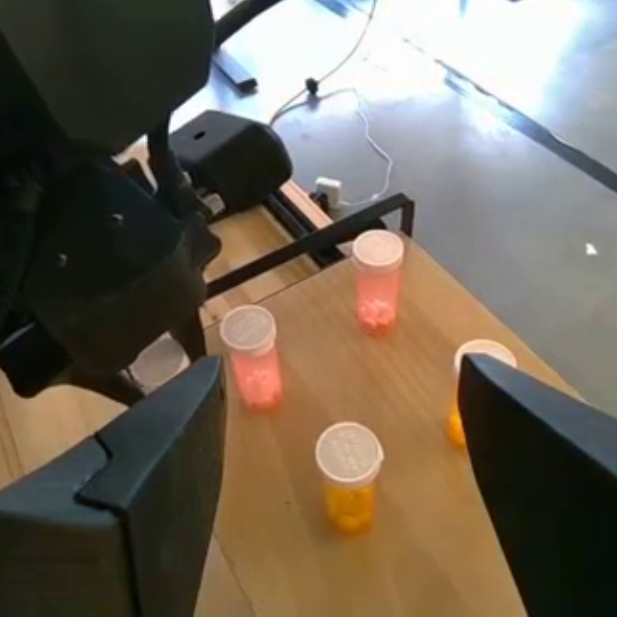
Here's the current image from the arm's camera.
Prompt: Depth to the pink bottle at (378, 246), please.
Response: The camera's distance to the pink bottle at (378, 246) comes out to 32.6 cm.

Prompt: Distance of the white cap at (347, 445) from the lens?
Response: The white cap at (347, 445) appears at a camera distance of 25.2 cm.

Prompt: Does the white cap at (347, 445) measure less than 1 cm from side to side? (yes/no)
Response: no

